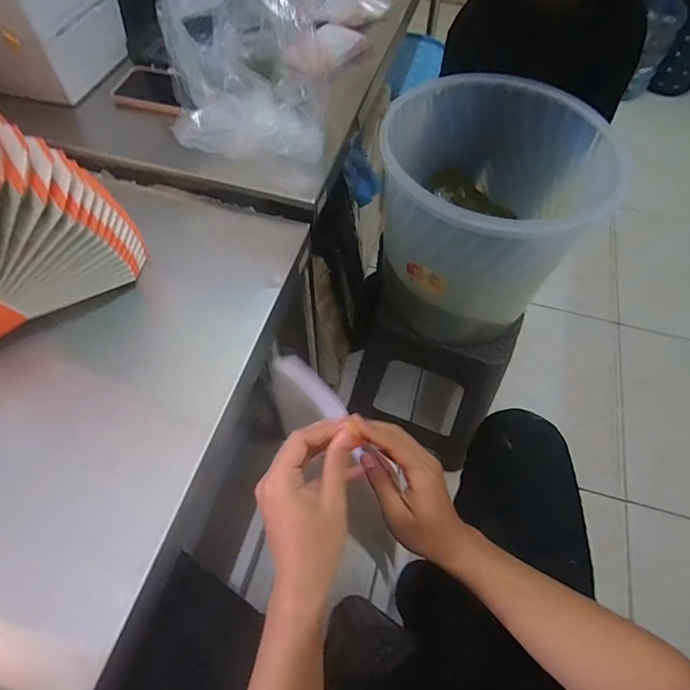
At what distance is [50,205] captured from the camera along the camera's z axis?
40.3 centimetres

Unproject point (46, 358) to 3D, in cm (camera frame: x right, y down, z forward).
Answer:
(-34.1, 1.6, 51.6)

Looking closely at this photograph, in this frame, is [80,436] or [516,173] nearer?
[80,436]

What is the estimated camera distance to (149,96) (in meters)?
0.788

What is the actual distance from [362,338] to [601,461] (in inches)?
30.25

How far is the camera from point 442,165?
0.829 meters

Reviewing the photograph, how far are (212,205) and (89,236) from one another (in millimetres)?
185

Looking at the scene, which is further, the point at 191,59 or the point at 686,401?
the point at 686,401

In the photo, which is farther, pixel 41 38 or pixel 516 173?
pixel 516 173

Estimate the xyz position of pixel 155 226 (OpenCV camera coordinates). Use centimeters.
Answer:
(-23.7, -14.8, 56.5)

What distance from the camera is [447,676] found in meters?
0.469

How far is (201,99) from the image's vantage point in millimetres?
590

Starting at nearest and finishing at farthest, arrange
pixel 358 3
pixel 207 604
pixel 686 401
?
pixel 207 604, pixel 358 3, pixel 686 401

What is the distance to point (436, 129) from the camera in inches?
30.09

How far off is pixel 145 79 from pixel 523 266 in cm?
70.9

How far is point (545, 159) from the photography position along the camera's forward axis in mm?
778

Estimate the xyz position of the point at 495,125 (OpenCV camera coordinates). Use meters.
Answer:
(0.264, -0.383, 0.774)

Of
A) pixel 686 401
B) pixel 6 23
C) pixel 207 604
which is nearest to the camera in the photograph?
pixel 207 604

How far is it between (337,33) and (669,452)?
143.1 cm

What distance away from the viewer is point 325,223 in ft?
2.664

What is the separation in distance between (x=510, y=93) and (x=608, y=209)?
1.054 m

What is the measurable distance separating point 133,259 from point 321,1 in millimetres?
610

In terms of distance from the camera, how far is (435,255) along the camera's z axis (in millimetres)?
645
